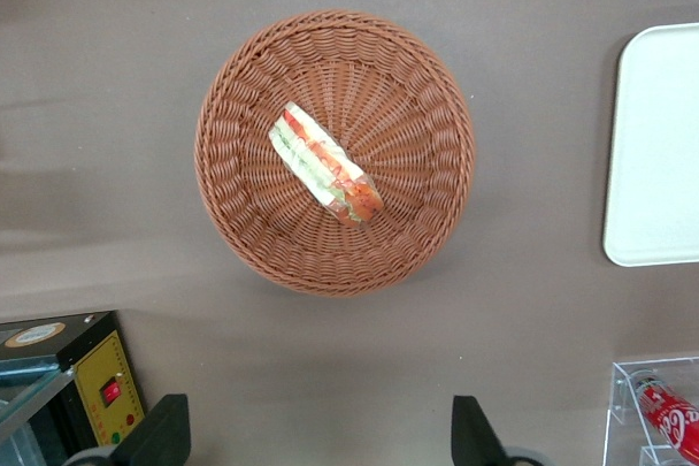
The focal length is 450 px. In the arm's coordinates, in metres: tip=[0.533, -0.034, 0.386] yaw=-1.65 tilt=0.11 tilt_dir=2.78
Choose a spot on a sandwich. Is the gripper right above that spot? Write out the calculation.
Sandwich: pixel (325, 165)
Where the gripper would land: (355, 214)
Offset right in the picture ≈ -0.023 m
Offset up in the picture ≈ 0.066 m
Picture right, in the arm's axes = (cos(yaw), sin(yaw)) = (cos(-1.65), sin(-1.65)) = (-0.079, -0.997)
Picture up, in the arm's axes = (-sin(yaw), cos(yaw)) = (0.997, -0.079)
Move = offset right × picture right + offset up × picture up = -0.023 × (-0.079, -0.997) + 0.066 × (0.997, -0.079) = (0.068, 0.018) m
Target = tip + move = (0.533, -0.034) + (0.068, 0.018) = (0.601, -0.016) m
Length of the move = √(0.068² + 0.018²) = 0.070 m
Lined up (within 0.02 m)? 0.070 ≥ 0.02, so no
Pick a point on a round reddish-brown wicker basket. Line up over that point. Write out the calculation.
Round reddish-brown wicker basket: pixel (239, 208)
Where the gripper would land: (355, 214)
Offset right in the picture ≈ -0.131 m
Offset up in the picture ≈ 0.013 m
Picture right, in the arm's axes = (cos(yaw), sin(yaw)) = (cos(-1.65), sin(-1.65)) = (-0.079, -0.997)
Picture up, in the arm's axes = (-sin(yaw), cos(yaw)) = (0.997, -0.079)
Move = offset right × picture right + offset up × picture up = -0.131 × (-0.079, -0.997) + 0.013 × (0.997, -0.079) = (0.023, 0.130) m
Target = tip + move = (0.533, -0.034) + (0.023, 0.130) = (0.556, 0.096) m
Length of the move = √(0.023² + 0.130²) = 0.132 m
Already lined up (within 0.02 m)? 0.132 ≥ 0.02, so no
